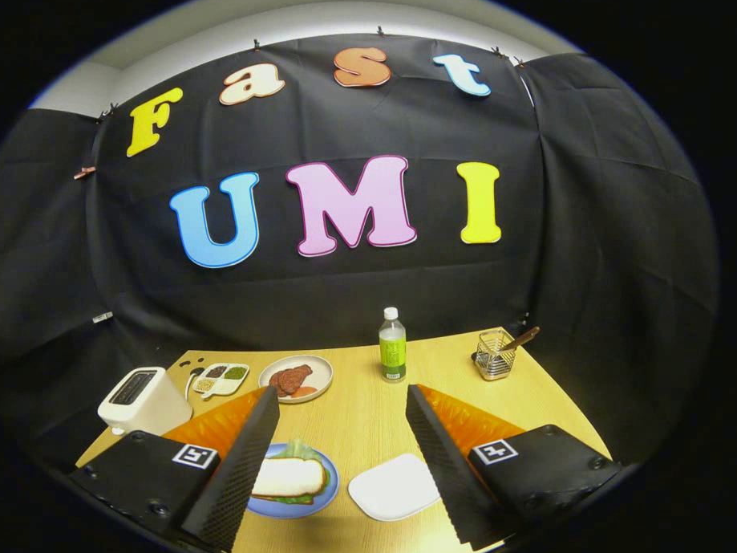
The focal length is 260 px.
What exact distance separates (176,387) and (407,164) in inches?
37.26

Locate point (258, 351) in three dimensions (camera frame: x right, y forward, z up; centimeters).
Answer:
(-39.6, 86.0, -31.0)

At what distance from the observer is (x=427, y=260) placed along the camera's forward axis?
82.4 cm

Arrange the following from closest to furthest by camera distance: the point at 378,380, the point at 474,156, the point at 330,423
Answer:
the point at 330,423 < the point at 378,380 < the point at 474,156

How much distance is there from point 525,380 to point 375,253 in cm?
59.8

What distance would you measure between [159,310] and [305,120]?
981 mm

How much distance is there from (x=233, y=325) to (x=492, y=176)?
3.567ft

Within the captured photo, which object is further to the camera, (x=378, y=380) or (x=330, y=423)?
(x=378, y=380)

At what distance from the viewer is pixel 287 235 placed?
0.767 m

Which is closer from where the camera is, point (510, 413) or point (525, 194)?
point (510, 413)

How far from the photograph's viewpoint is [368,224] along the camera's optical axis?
2.560 feet

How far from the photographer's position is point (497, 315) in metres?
0.905

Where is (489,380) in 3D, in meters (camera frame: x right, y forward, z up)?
(0.306, 0.555, -0.286)

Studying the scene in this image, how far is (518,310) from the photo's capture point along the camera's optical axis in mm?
911

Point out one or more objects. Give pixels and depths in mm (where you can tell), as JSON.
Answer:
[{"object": "blue plate", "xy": [302, 510]}, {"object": "greens", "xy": [297, 449], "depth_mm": 361}]

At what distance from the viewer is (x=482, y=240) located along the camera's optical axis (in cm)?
82.5

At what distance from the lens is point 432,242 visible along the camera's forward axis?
2.664 ft

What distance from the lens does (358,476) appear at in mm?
319
